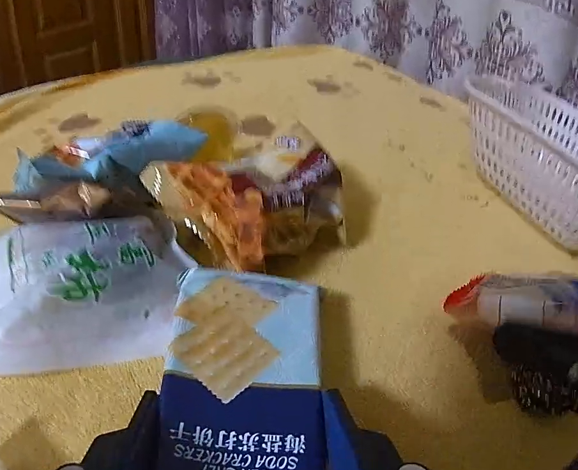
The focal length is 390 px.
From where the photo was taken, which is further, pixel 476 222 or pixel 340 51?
pixel 340 51

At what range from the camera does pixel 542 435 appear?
128mm

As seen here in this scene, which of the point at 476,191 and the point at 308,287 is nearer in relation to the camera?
the point at 308,287

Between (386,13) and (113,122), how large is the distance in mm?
472

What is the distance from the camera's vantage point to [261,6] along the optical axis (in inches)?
32.85

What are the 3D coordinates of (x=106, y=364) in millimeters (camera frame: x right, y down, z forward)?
(-72, 50, 136)

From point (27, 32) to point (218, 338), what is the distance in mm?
1306

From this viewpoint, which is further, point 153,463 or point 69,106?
point 69,106

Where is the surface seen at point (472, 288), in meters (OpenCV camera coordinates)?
(0.081, 0.020, 0.158)

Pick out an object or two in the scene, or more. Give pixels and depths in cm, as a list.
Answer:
- white basket (557,165): 19.8 cm
- desk (405,182): 26.8 cm
- blue cracker box (238,432): 10.1 cm

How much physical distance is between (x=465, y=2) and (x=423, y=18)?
0.123m

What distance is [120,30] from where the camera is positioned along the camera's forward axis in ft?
3.573

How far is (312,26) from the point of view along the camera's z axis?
70.9 centimetres

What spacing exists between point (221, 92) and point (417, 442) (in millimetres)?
351

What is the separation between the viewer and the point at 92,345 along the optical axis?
0.136 meters

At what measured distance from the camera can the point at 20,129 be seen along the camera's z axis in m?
0.303

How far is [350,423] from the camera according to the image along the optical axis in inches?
3.76

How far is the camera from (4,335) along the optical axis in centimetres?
12.0
